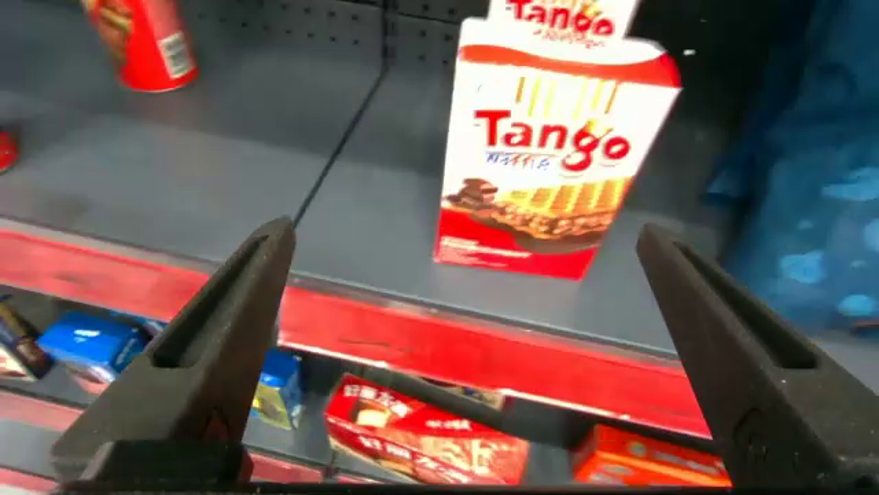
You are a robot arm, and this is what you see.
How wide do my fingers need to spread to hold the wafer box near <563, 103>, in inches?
A gripper closing on the wafer box near <563, 103> needs an opening of about 4.0 inches.
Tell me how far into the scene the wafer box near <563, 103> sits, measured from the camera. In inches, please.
The distance from the camera to the wafer box near <563, 103> is 8.4 inches.
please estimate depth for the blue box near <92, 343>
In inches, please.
The range from the camera to the blue box near <92, 343> is 21.9 inches.
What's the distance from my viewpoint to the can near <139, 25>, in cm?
From where the picture was taken, the can near <139, 25> is about 37.1 centimetres away.
